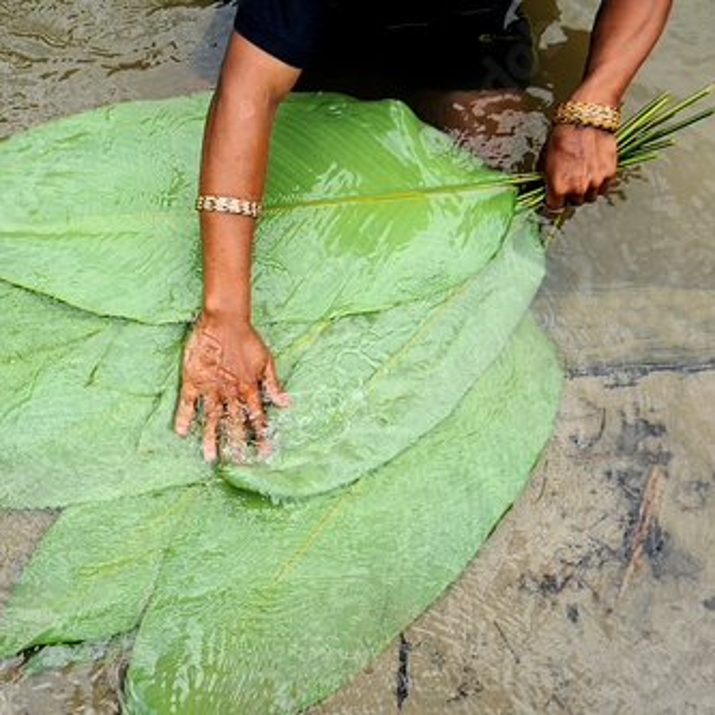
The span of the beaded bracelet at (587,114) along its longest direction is 7.0 centimetres.
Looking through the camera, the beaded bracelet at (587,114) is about 104.3 centimetres away.
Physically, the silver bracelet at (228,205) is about 6.1 centimetres in length.
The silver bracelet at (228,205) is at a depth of 93.3 centimetres.
